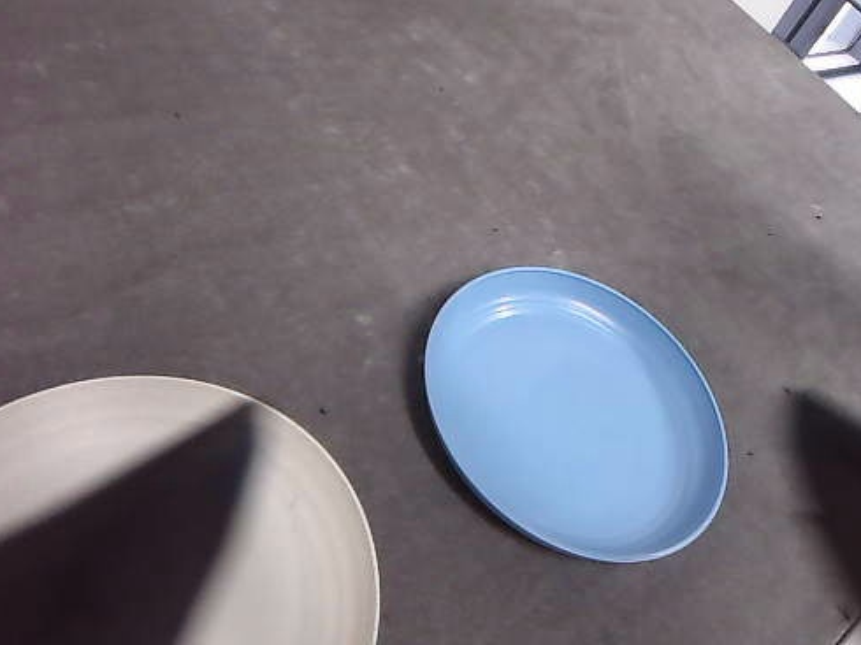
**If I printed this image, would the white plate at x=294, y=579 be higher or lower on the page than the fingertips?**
Lower.

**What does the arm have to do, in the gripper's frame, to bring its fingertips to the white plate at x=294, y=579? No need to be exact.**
108mm left, 210mm down and 182mm forward.

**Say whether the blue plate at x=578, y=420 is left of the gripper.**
No.

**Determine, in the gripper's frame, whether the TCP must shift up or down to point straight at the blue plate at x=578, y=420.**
Down.

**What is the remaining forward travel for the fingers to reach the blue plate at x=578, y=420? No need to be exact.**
315mm.

